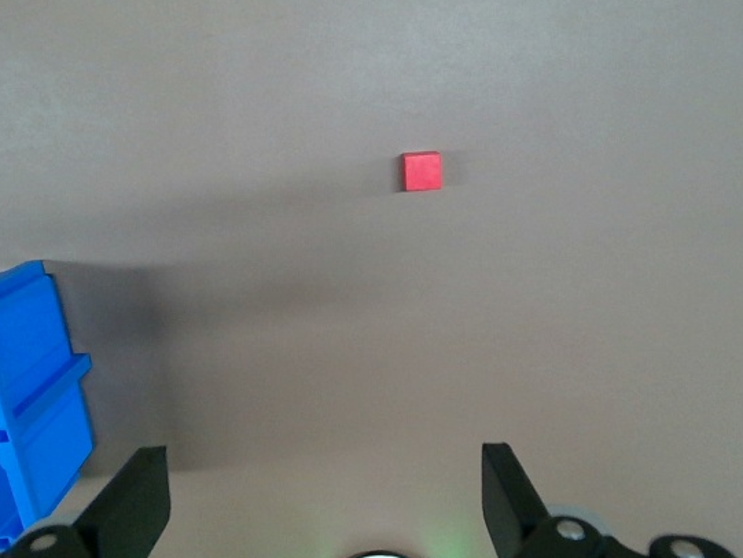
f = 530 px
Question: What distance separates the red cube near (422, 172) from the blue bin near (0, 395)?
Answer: 43.1 centimeters.

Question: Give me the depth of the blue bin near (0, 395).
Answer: 45.9 centimeters.

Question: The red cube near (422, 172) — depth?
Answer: 52.3 centimeters.

